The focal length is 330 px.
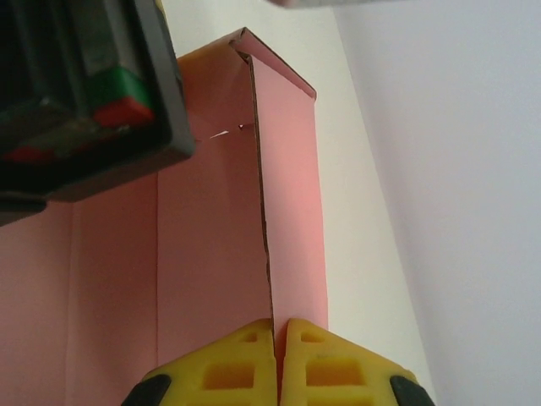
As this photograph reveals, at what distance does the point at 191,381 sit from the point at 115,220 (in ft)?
0.390

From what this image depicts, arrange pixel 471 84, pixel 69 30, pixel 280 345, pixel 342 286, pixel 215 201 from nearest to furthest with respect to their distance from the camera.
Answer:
1. pixel 69 30
2. pixel 280 345
3. pixel 215 201
4. pixel 342 286
5. pixel 471 84

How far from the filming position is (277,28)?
32.1cm

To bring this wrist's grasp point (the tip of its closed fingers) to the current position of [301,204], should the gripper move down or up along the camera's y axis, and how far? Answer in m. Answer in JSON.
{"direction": "up", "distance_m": 0.035}

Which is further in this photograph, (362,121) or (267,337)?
(362,121)

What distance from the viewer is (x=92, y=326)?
0.492 feet

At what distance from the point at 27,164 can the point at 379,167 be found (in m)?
0.495

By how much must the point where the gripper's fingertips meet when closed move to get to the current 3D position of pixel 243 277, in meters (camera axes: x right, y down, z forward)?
(-0.013, -0.003, 0.050)

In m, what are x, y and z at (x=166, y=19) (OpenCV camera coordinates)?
(-0.069, -0.121, 0.215)

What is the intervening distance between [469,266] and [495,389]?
0.722 ft

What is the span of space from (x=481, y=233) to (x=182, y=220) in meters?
0.475

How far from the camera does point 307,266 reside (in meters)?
0.106

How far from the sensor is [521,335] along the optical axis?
490 millimetres

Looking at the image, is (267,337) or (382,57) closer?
(267,337)

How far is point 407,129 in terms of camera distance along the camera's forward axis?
0.498 m

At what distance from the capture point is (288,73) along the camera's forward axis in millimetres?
117

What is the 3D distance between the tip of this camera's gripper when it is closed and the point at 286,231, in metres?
0.028

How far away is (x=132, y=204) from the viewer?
6.51 inches

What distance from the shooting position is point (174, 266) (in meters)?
0.165

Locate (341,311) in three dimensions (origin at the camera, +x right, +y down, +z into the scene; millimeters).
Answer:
(70, 109, 330)

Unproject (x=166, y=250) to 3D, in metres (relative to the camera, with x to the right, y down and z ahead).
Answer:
(-0.054, 0.024, 0.168)

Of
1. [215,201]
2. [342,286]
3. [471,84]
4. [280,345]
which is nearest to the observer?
[280,345]

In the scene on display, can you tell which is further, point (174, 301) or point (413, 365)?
point (413, 365)

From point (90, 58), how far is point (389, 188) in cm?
51.5

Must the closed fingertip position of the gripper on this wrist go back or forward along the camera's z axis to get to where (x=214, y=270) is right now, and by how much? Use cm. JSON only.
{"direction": "forward", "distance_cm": 5.9}

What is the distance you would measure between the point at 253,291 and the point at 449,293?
0.507 meters

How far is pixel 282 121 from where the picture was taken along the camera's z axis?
0.108 m
